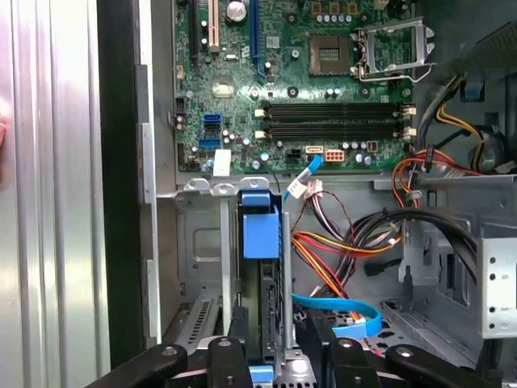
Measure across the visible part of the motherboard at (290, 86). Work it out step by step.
Actual size ≈ 24.3 cm
Opposite edges: (174, 86), (411, 86)
Size in pixels = 411 − 174 = 237 px
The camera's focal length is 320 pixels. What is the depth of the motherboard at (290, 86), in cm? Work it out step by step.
Depth = focal length × actual size / size in pixels = 320 × 24.3 / 237 = 32.8 cm
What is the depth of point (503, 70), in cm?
30.9
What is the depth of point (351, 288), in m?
0.350
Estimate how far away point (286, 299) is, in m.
0.199
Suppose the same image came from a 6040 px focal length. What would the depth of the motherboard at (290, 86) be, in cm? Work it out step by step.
Depth = focal length × actual size / size in pixels = 6040 × 24.3 / 237 = 619.3 cm
